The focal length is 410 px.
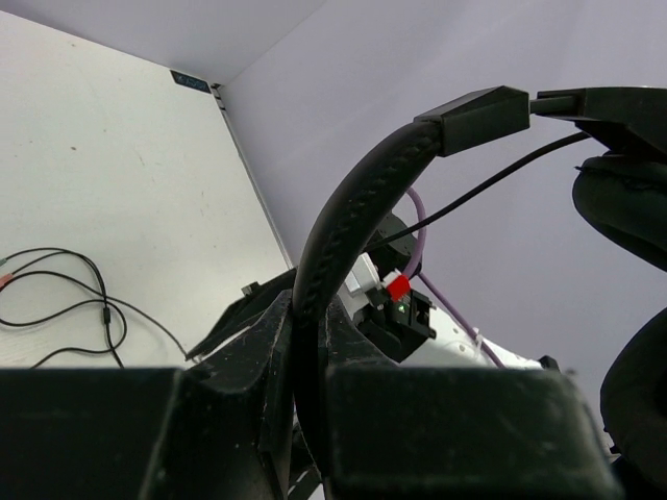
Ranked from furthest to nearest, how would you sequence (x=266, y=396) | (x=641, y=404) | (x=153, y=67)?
(x=153, y=67), (x=641, y=404), (x=266, y=396)

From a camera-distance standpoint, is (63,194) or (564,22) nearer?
(63,194)

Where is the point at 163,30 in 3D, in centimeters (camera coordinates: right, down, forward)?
(-30.1, -41.4, 75.1)

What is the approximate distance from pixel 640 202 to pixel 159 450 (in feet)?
0.450

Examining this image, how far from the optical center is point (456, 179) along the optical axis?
79.4cm

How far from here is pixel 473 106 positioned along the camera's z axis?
105 millimetres

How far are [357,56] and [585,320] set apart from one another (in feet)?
2.208

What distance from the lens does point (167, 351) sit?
0.585 m

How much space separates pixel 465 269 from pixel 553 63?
15.49 inches

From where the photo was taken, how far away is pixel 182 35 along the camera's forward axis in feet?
2.578

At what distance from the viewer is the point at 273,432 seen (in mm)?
70

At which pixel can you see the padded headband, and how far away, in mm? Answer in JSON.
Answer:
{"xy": [359, 203], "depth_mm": 107}

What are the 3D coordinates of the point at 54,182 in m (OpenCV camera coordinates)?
(-0.365, -0.096, 0.545)

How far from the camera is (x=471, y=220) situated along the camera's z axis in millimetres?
785

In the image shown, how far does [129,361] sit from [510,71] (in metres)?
0.782

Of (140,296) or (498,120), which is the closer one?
(498,120)

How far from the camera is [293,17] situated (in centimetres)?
87.0

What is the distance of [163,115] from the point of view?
2.544ft
